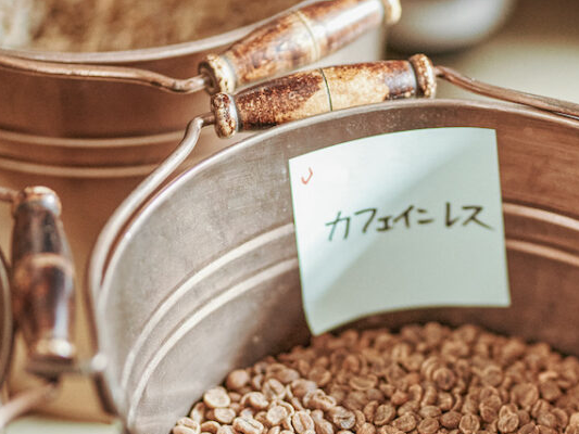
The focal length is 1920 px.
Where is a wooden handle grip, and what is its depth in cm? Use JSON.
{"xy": [322, 92], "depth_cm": 70.1}
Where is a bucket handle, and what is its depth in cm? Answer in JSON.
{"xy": [424, 85], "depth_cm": 71.9}
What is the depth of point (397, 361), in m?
0.78
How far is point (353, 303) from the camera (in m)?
0.78
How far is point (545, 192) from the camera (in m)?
0.76
